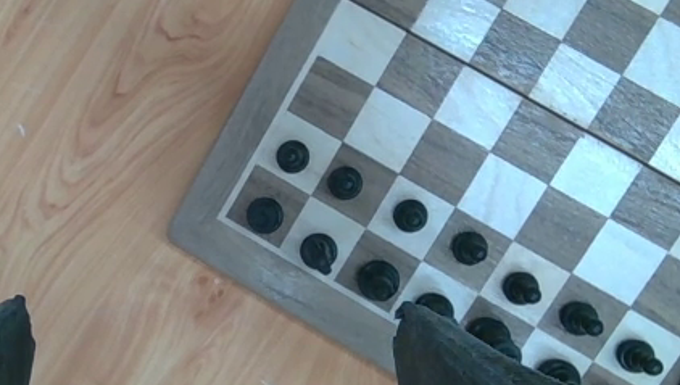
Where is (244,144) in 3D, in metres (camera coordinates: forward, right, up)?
(0.339, -0.047, 0.023)

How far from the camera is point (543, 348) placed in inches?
13.59

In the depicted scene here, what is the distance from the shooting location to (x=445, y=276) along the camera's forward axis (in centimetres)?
34.3

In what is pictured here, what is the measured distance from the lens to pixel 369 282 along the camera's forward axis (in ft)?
1.101

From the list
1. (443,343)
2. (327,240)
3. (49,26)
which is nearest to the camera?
(443,343)

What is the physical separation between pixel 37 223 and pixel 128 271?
57mm

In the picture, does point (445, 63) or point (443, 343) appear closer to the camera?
point (443, 343)

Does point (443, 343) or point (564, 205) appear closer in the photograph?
point (443, 343)

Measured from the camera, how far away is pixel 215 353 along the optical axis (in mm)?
366

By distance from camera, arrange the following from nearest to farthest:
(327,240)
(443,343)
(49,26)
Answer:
(443,343), (327,240), (49,26)

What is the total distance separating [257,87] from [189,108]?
0.152 feet

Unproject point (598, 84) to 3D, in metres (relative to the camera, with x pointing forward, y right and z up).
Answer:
(0.342, 0.114, 0.048)

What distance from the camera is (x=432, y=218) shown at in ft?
1.122

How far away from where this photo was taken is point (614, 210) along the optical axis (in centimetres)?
34.4

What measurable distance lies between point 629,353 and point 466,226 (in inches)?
3.63

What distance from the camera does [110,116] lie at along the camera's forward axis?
1.187ft

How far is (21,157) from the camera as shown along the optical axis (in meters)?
0.361

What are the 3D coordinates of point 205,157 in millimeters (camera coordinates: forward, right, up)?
(363, -71, 19)

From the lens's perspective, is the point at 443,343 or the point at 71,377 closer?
the point at 443,343

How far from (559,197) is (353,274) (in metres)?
0.101

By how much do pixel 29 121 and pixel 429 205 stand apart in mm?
215

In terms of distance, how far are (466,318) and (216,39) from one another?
0.615 ft

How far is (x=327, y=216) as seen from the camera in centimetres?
34.1
